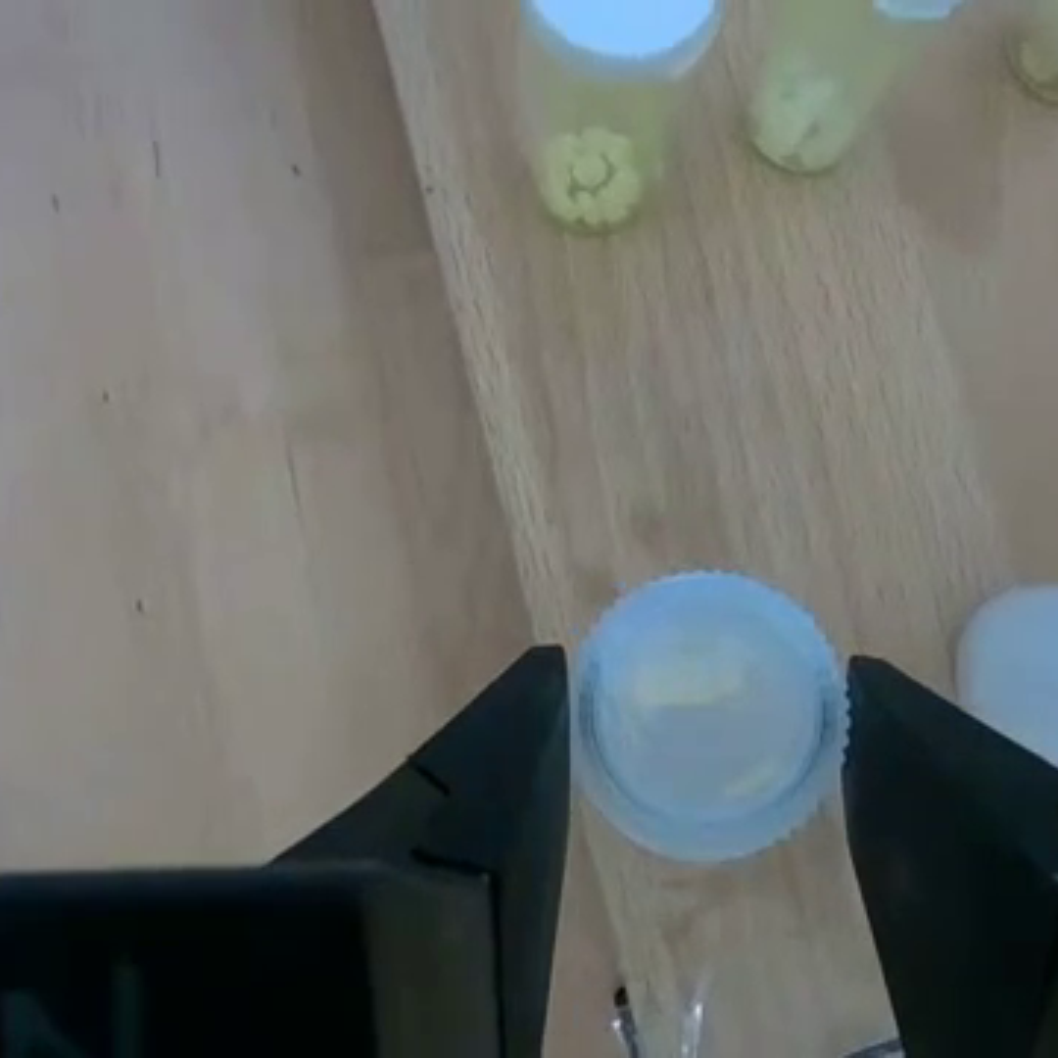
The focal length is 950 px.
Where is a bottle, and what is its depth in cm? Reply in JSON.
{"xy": [609, 54], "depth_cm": 12.4}
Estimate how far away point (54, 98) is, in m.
0.220
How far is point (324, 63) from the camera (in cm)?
22.8
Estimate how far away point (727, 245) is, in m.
0.189
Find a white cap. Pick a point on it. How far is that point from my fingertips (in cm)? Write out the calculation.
Where the fingertips would meet: pixel (723, 703), depth ≈ 11.0 cm
White cap: pixel (706, 674), depth ≈ 10.5 cm
Ahead = object depth − fingertip depth = 10.5 − 11.0 = -0.5 cm
Right of the fingertips ≈ -0.2 cm
Down from the fingertips ≈ -0.4 cm
Straight-line distance = √(ahead² + right² + down²) = √((-0.5)² + (-0.2)² + (-0.4)²) = 0.7 cm
